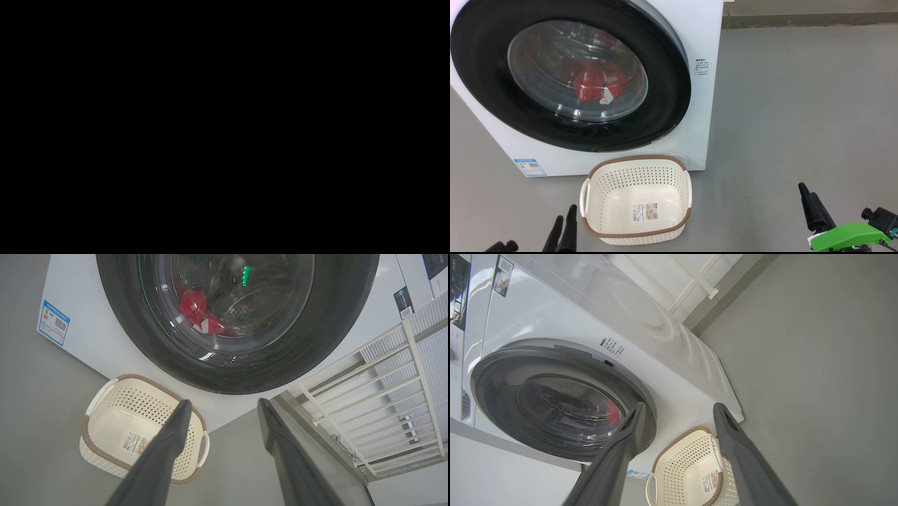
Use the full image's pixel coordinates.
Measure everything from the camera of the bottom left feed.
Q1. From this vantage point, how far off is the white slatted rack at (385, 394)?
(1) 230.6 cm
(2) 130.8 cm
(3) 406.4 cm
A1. (2)

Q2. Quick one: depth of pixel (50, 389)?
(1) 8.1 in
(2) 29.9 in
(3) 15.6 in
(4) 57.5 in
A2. (3)

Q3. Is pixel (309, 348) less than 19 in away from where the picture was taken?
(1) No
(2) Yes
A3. (2)

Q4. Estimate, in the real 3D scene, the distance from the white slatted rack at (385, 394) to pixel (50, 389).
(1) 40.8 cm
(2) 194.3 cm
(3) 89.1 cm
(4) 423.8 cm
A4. (2)

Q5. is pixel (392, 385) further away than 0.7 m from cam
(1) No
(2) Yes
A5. (2)

